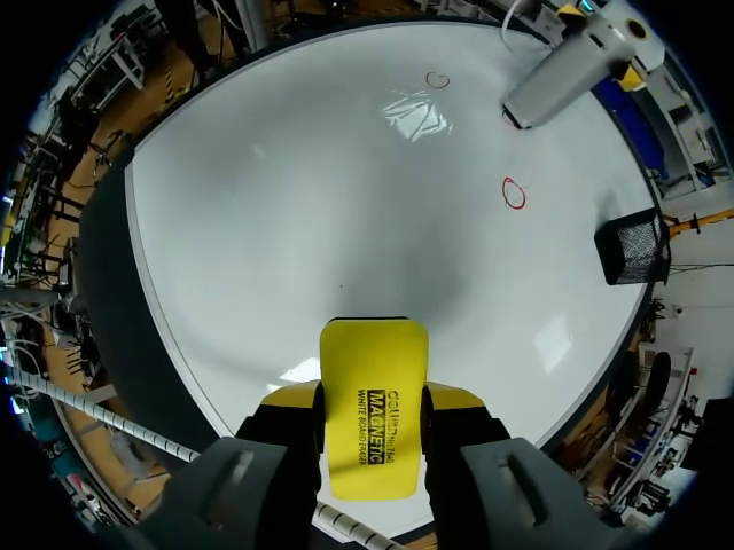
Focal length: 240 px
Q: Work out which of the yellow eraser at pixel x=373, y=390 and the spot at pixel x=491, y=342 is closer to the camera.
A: yellow eraser at pixel x=373, y=390
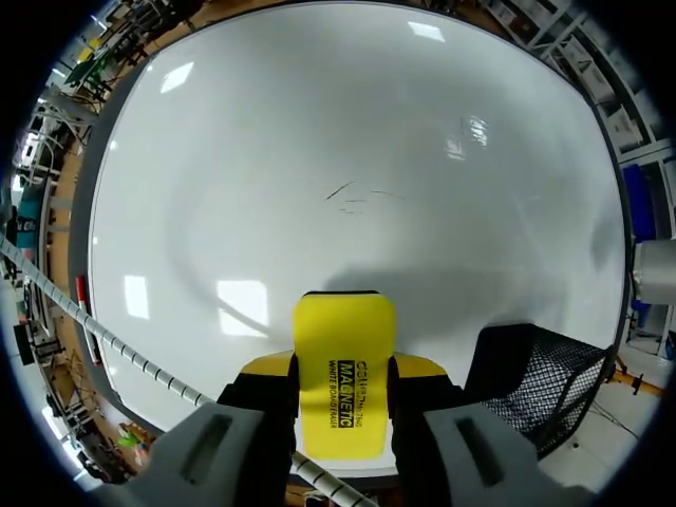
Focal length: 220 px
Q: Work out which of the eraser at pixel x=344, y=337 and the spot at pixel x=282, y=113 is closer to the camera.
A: eraser at pixel x=344, y=337
